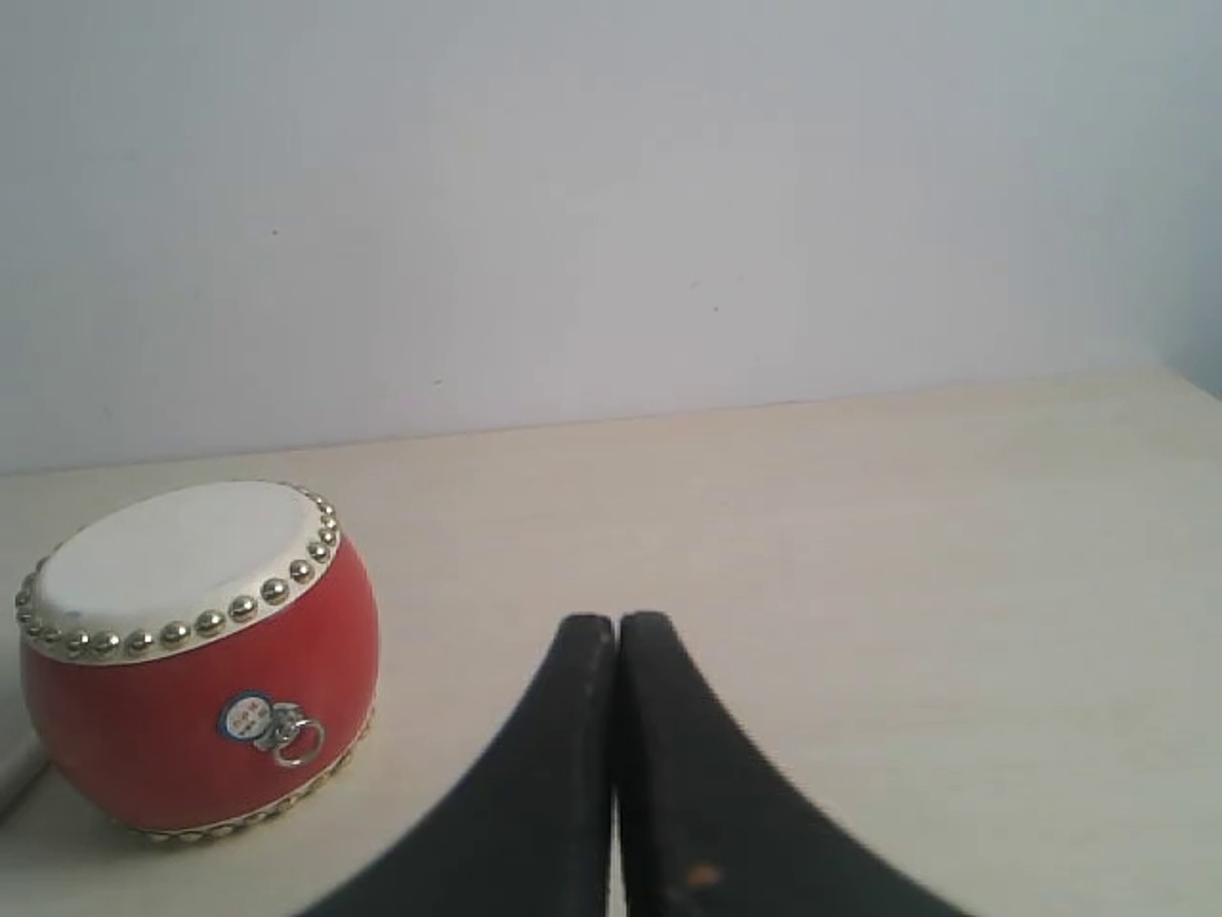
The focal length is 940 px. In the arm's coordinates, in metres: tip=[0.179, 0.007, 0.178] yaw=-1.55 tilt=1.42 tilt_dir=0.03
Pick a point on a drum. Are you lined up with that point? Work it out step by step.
Drum: at (201, 625)
Going straight down, the gripper lands: below the picture
Offset right in the picture ≈ -0.157 m
Offset up in the picture ≈ 0.174 m
Picture right, in the arm's axes = (cos(yaw), sin(yaw)) = (cos(-1.55), sin(-1.55)) = (0.021, -1.000)
Picture up, in the arm's axes = (-sin(yaw), cos(yaw)) = (1.000, 0.021)
Move = offset right × picture right + offset up × picture up = -0.157 × (0.021, -1.000) + 0.174 × (1.000, 0.021) = (0.171, 0.161) m
Goal = tip + move = (0.179, 0.007) + (0.171, 0.161) = (0.350, 0.168) m
Distance to move = √(0.171² + 0.161²) = 0.235 m
Lined up (within 0.02 m)? 0.235 ≥ 0.02, so no
